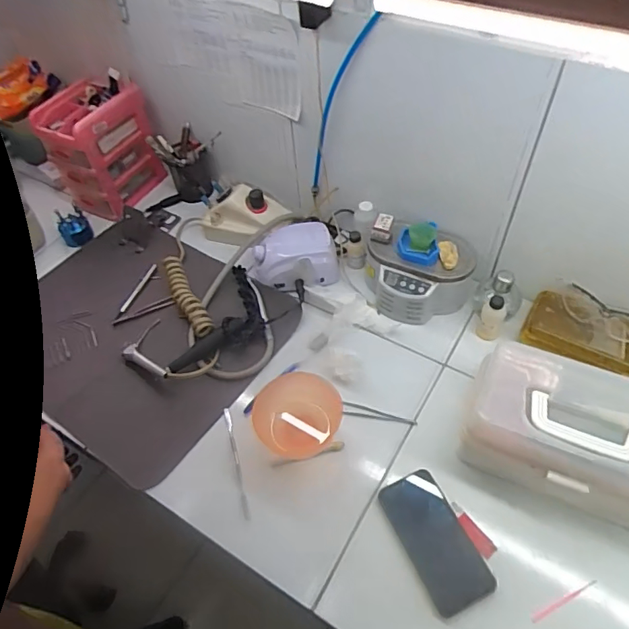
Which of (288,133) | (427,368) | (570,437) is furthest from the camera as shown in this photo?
(288,133)

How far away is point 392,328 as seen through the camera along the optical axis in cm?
84.8

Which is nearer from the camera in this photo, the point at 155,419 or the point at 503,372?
the point at 503,372

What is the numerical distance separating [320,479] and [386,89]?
56.2 cm

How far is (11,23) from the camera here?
1.052m

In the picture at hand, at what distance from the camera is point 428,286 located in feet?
2.627

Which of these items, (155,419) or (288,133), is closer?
(155,419)

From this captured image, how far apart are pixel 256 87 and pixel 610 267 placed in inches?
25.17

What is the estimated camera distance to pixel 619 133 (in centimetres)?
63.4

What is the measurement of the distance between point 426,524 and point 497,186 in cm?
50.8

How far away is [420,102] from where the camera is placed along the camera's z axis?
2.367ft

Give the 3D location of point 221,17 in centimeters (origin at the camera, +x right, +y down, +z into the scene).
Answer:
(-14.4, -46.2, 78.4)

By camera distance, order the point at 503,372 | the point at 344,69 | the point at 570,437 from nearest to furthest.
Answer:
the point at 570,437
the point at 503,372
the point at 344,69

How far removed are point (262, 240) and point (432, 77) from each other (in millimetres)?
406

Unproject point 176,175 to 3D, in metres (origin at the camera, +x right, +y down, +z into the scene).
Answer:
(-0.291, -0.292, 1.056)

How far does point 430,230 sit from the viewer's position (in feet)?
2.687

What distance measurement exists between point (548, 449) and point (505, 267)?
35.5cm

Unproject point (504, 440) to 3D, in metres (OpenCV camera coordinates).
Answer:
(0.236, 0.157, 0.624)

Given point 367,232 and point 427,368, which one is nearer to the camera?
point 427,368

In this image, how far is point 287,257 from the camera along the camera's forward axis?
89.0 cm

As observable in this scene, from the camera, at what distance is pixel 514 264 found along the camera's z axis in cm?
84.5

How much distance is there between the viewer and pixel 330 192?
36.42 inches

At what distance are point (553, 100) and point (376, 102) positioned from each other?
24.2cm
